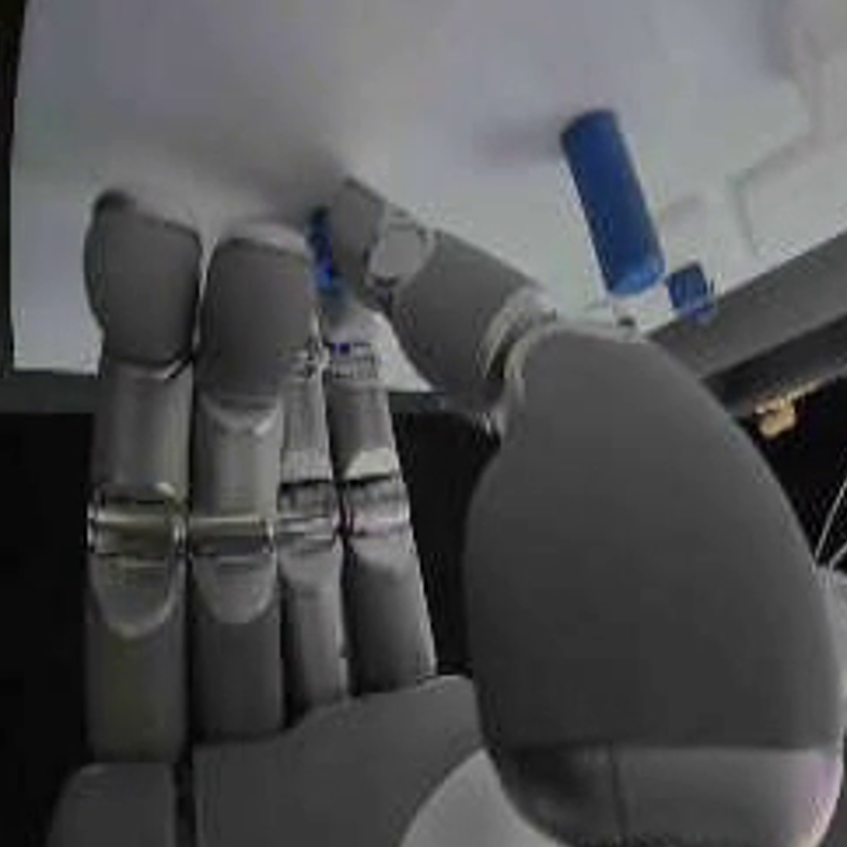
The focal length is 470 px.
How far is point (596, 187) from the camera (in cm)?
10.7
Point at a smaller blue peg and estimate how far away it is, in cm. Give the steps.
Pixel: (610, 201)
Edges: (584, 113), (641, 293)
Apparent size = sqrt((641 - 584)^2 + (293 - 113)^2) = 189 px
Real size ≈ 4.1 cm
Distance from the camera = focal length * real size / apparent size = 470 * 4.1 / 189 = 10.2 cm
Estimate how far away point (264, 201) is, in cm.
11.4
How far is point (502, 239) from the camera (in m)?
0.166
